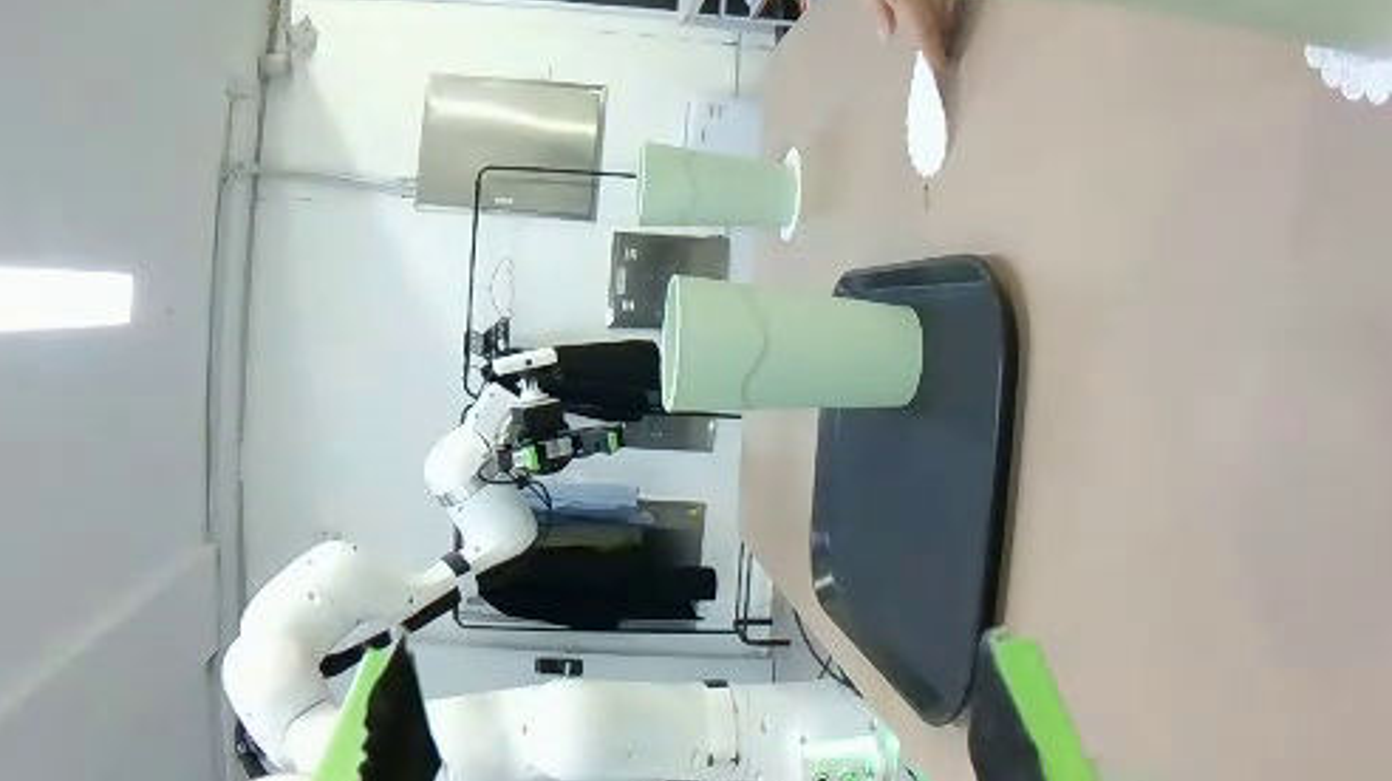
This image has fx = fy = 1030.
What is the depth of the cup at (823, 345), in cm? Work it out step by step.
Real size ≈ 16.4 cm
Edges: (663, 345), (920, 345)
Size in the image = 920 - 663 = 257 px
Distance = focal length × real size / size in the image = 1030 × 16.4 / 257 = 65.7 cm
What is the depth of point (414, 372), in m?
4.342
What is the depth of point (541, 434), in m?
1.201
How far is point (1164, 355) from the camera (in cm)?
37.1
